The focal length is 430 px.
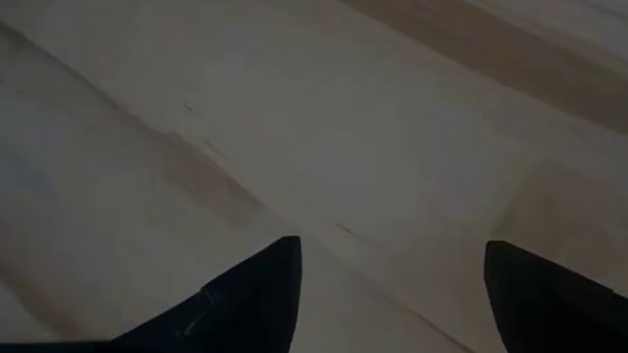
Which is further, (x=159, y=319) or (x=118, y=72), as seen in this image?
(x=118, y=72)

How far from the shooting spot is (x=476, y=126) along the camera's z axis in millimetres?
195

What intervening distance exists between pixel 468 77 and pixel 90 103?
22.5cm

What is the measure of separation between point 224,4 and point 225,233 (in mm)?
130

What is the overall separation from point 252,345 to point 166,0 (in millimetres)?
248

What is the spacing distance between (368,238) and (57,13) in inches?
9.90

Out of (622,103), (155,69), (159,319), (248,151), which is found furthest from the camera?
(155,69)

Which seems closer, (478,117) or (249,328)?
(249,328)

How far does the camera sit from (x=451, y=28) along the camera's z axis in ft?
0.669

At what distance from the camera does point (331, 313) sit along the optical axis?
21.2 cm

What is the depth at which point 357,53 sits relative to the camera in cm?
22.0

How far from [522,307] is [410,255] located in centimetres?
11.9

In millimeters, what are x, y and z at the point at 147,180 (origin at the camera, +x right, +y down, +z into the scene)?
(-95, 2, 259)

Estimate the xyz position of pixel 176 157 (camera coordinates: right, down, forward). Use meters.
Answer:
(-0.077, -0.010, 0.253)

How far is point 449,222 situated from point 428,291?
34 mm

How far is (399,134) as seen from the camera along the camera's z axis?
8.20 inches

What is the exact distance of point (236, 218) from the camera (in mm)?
236

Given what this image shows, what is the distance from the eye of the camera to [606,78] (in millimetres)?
177

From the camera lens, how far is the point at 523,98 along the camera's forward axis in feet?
0.620

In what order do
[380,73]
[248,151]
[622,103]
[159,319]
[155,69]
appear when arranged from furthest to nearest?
[155,69]
[248,151]
[380,73]
[622,103]
[159,319]

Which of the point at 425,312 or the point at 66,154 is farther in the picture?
the point at 66,154

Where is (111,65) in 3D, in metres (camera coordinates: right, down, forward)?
(-0.123, -0.068, 0.277)

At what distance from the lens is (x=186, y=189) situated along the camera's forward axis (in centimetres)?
24.9
